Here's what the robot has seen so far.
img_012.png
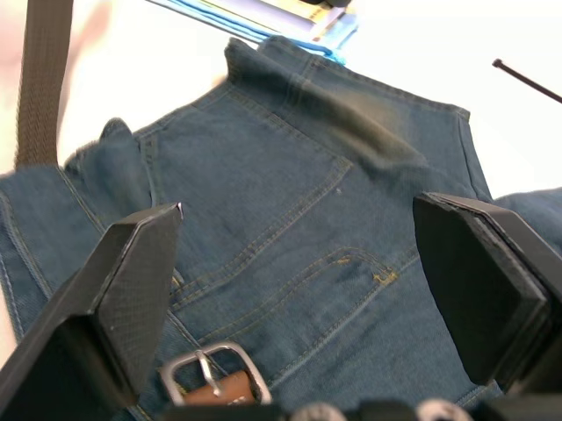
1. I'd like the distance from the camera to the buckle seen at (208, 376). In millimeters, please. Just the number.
178
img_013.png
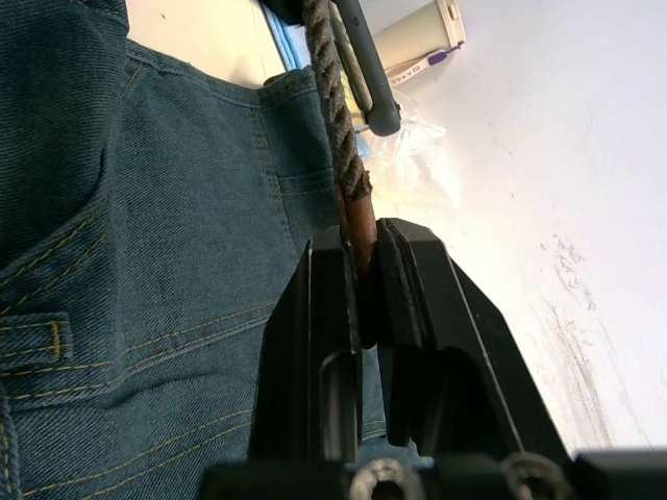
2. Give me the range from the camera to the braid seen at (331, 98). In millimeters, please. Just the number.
77
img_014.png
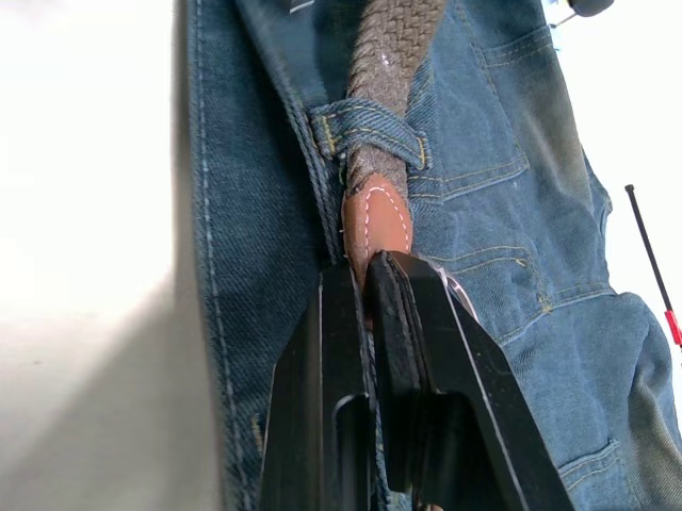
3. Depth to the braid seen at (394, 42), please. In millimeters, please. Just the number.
121
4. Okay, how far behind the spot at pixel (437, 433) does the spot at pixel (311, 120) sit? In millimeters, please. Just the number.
43
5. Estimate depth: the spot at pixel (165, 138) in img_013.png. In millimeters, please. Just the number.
209
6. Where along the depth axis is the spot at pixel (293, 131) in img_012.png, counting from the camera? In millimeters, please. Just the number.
318
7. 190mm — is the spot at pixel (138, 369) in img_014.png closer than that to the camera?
Yes.
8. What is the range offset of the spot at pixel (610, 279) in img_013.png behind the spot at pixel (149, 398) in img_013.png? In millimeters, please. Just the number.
401
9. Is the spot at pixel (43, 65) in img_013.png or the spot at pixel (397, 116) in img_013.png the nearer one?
spot at pixel (43, 65) in img_013.png
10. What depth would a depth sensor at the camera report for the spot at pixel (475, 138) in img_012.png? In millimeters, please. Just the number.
391
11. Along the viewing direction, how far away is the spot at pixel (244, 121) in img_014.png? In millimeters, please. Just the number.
115
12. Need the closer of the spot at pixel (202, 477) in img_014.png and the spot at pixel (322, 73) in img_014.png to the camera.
spot at pixel (202, 477) in img_014.png
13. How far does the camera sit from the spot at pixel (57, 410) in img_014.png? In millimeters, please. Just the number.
77
